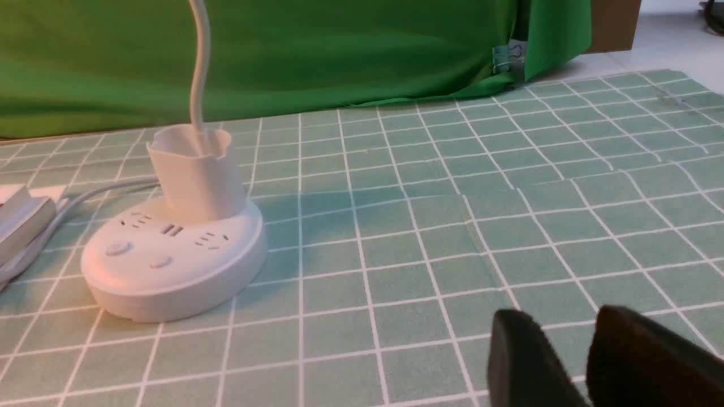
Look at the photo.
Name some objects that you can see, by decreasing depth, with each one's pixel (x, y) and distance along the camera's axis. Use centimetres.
- green cloth: [67, 66], 57.6 cm
- white power adapter: [184, 252], 36.8 cm
- round white power strip: [144, 264], 36.0 cm

